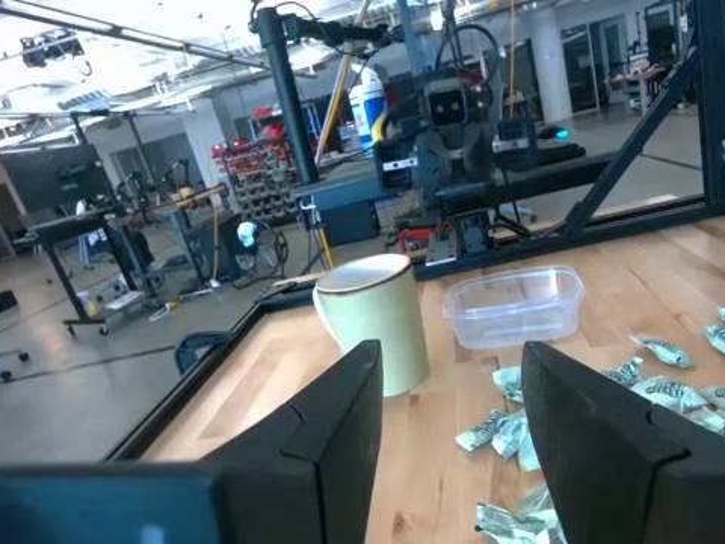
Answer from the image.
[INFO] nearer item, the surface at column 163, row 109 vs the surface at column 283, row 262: The surface at column 283, row 262.
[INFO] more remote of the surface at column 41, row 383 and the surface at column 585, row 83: The surface at column 585, row 83.
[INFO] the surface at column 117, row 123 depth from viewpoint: 13.9 ft.
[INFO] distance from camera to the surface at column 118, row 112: 13.7 ft.
